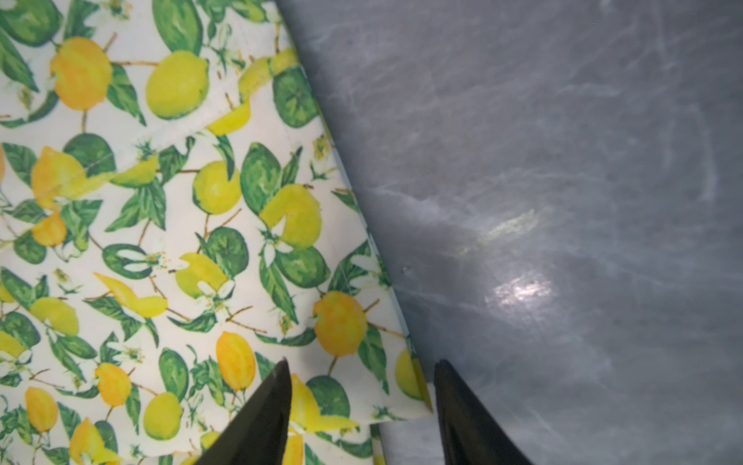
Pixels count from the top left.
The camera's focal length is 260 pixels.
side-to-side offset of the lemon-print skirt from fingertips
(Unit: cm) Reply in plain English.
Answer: Estimate: 7.1 cm to the left.
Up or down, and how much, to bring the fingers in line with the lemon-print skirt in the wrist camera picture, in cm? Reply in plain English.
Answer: I'd say 2.4 cm up.
